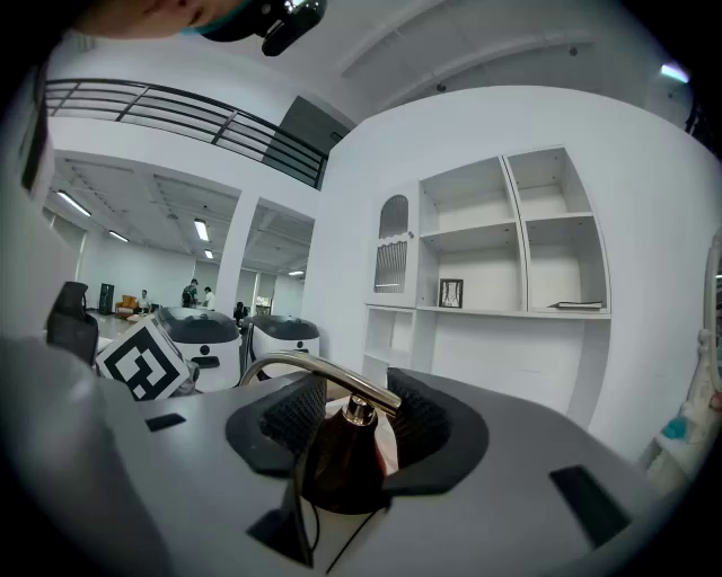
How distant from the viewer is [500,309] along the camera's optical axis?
62.7 centimetres

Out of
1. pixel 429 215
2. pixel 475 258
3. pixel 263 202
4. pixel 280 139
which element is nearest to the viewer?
pixel 475 258

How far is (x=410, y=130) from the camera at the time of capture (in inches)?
47.59

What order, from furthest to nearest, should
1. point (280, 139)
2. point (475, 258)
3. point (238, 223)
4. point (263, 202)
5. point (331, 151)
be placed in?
1. point (331, 151)
2. point (280, 139)
3. point (263, 202)
4. point (238, 223)
5. point (475, 258)

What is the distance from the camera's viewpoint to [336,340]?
1.418 m

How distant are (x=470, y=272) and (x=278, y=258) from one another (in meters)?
4.508

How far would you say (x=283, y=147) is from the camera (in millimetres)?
2145

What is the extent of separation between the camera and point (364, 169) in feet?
5.223

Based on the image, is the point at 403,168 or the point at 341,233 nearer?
the point at 403,168

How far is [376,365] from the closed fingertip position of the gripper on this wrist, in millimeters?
910

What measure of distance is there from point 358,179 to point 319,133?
3.046 m

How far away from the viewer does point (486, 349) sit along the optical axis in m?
0.639

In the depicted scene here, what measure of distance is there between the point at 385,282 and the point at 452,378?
587 mm

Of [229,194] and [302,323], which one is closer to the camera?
[302,323]

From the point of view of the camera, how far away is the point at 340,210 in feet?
5.816

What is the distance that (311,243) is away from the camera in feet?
6.999

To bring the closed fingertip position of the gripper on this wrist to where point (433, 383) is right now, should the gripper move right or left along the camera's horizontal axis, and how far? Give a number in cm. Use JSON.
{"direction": "right", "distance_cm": 4.6}

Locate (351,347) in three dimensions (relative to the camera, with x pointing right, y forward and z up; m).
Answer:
(-0.072, 1.275, -0.484)

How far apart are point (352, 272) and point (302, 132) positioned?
3.738m

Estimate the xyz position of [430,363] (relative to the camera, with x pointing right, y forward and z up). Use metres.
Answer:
(0.359, 0.797, -0.403)

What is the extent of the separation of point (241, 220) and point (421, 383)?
2.124m

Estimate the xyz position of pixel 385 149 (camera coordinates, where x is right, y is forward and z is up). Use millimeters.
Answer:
(243, 1413, 1351)

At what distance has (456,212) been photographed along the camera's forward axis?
0.832 m

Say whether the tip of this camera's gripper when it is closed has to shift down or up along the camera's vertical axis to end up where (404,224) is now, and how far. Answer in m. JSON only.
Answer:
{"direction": "up", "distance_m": 0.346}

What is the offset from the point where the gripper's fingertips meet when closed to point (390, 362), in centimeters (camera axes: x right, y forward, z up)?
(14.2, 61.2, -29.2)

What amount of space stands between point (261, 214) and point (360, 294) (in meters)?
2.147

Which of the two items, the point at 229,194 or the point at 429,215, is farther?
the point at 229,194
